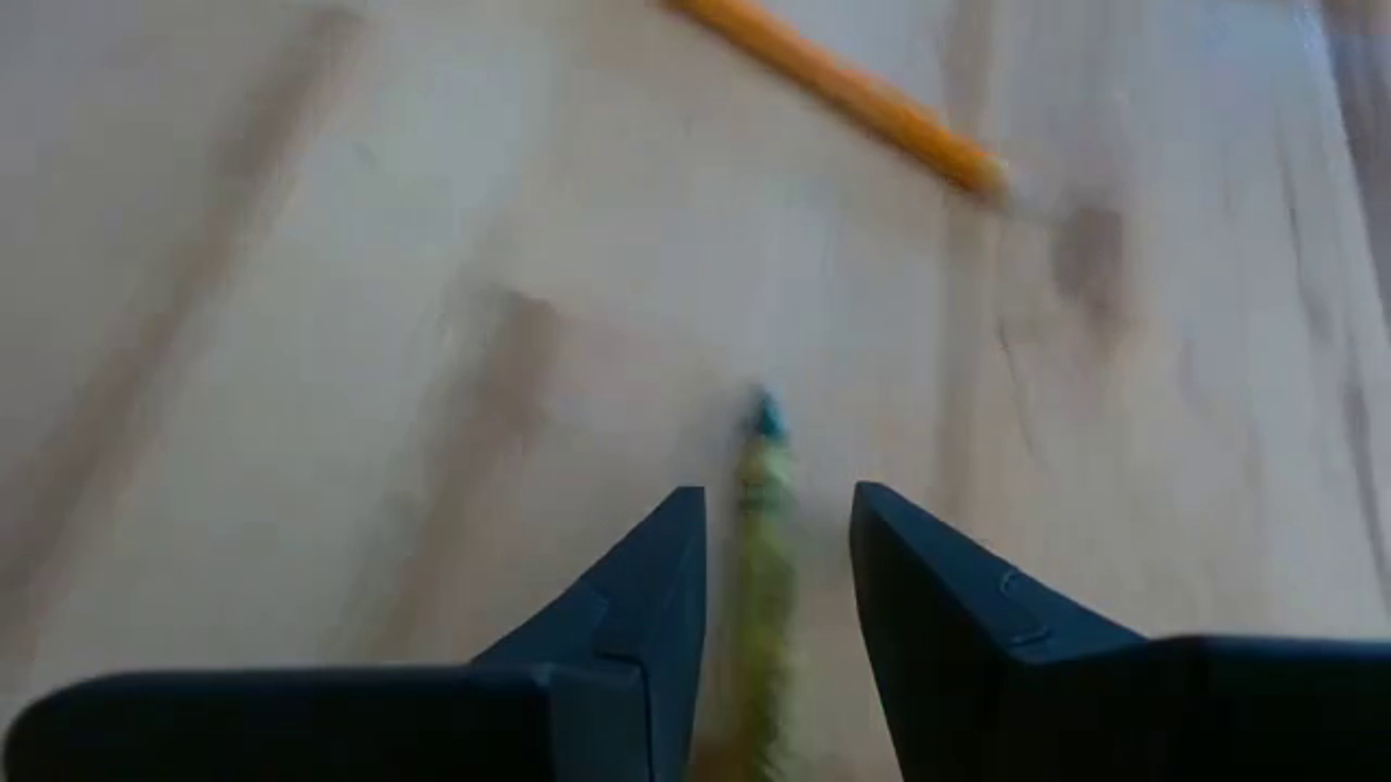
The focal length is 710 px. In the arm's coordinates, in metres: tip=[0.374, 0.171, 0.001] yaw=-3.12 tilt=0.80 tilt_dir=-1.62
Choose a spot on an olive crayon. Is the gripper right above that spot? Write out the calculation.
Olive crayon: pixel (759, 570)
Going straight down, the gripper lands at: (770, 520)
Offset right in the image ~ -0.002 m
Offset up in the image ~ -0.008 m
Image right, in the arm's axes = (cos(yaw), sin(yaw)) = (cos(-3.12), sin(-3.12)) = (-1.000, -0.022)
Image up, in the arm's axes = (-sin(yaw), cos(yaw)) = (0.022, -1.000)
Move = offset right * image right + offset up * image up = -0.002 * (-1.000, -0.022) + (-0.008) * (0.022, -1.000) = (0.002, 0.008) m
New position = tip + move = (0.374, 0.171) + (0.002, 0.008) = (0.376, 0.179) m
Distance to move = sqrt(0.002**2 + 0.008**2) = 0.008 m
Lined up (within 0.02 m)? 0.008 < 0.02, so yes
